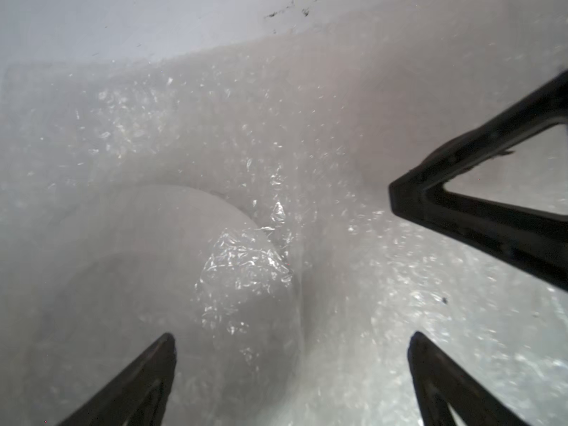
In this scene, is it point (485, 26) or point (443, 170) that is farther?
point (485, 26)

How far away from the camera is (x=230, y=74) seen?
185 mm

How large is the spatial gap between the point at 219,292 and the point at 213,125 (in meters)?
0.11

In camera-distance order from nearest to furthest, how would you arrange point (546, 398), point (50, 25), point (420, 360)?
point (420, 360) < point (546, 398) < point (50, 25)

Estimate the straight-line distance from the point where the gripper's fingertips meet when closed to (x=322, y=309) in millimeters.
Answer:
59

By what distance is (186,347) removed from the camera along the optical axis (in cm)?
14.6

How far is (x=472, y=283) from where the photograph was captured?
0.15 meters

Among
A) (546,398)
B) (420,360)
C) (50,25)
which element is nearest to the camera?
(420,360)

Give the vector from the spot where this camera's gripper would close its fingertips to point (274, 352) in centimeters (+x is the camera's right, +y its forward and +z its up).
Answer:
(-0.8, 4.9, -3.0)

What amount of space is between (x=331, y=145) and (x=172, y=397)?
17.8cm

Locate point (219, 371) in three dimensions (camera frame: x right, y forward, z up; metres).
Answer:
(-0.038, 0.143, -0.087)

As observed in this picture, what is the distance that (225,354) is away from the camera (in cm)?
14.5

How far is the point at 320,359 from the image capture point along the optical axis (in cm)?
14.5

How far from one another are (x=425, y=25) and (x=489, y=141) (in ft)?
0.59

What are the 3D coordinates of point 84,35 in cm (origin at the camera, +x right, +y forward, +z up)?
(-15.8, 19.2, 13.2)

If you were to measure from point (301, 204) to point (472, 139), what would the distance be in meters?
0.10

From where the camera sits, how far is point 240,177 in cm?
16.7

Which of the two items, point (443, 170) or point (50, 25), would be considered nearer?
point (443, 170)

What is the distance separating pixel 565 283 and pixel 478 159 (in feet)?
0.14

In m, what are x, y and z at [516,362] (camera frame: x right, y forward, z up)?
(0.145, 0.146, -0.087)

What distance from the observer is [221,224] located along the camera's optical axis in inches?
6.31

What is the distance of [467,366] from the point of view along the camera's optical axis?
14.5 cm

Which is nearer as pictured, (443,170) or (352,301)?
(443,170)

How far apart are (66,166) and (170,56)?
0.349ft

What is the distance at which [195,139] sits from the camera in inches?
6.80

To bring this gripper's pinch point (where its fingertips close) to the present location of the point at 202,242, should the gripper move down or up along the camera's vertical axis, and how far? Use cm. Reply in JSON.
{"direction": "up", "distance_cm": 3.1}

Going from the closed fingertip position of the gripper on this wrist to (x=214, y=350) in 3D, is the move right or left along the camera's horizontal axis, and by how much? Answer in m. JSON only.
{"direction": "left", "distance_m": 0.044}
